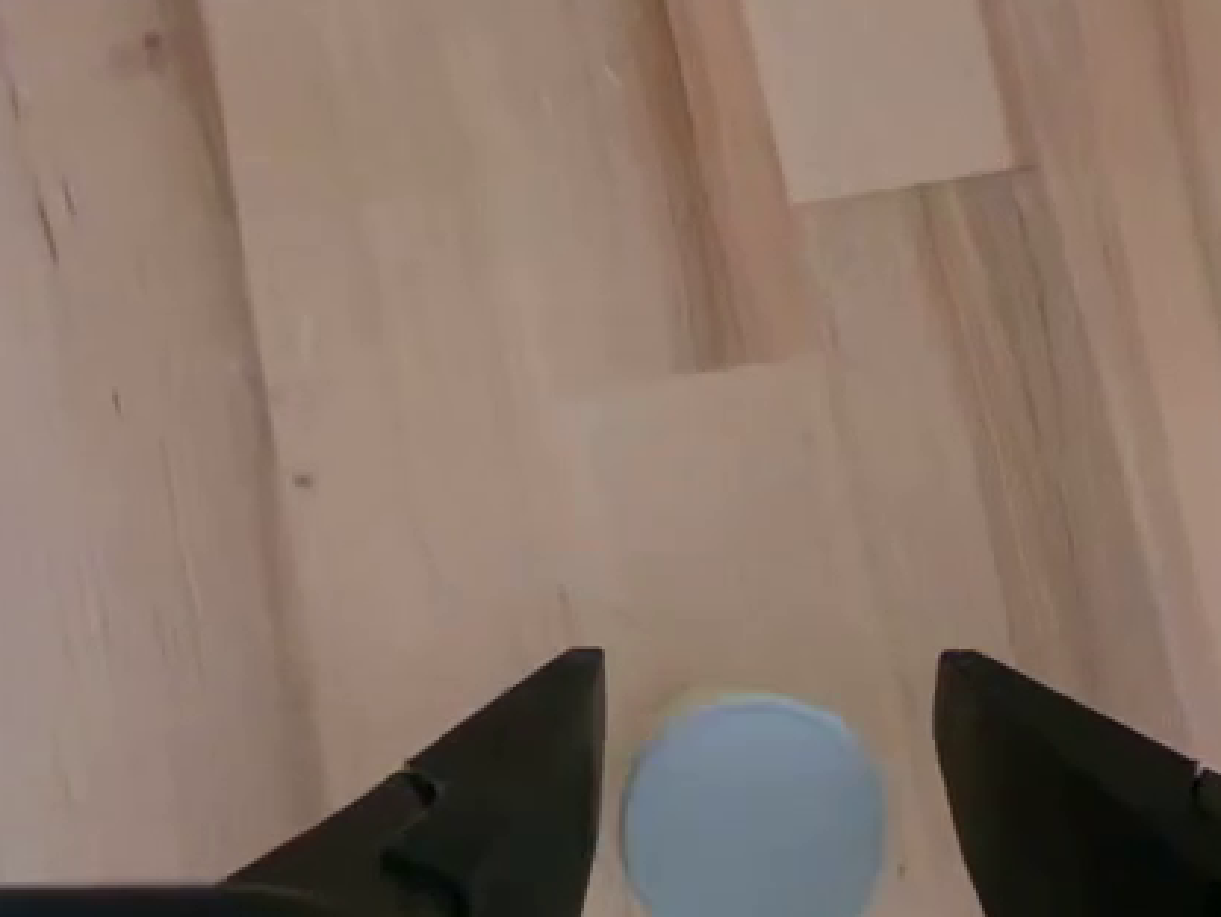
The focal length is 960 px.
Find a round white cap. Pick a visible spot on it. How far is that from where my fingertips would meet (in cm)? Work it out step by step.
Where the fingertips would meet: at (784, 685), depth ≈ 10.9 cm
Round white cap: at (756, 827), depth ≈ 9.3 cm
Forward = object depth − fingertip depth = 9.3 − 10.9 = -1.6 cm
Right of the fingertips ≈ -0.4 cm
Down from the fingertips ≈ 1.1 cm
Total distance = √(forward² + right² + down²) = √((-1.6)² + (-0.4)² + 1.1²) = 2.0 cm
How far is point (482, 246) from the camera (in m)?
0.161
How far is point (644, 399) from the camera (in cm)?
16.0
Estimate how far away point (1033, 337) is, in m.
0.164
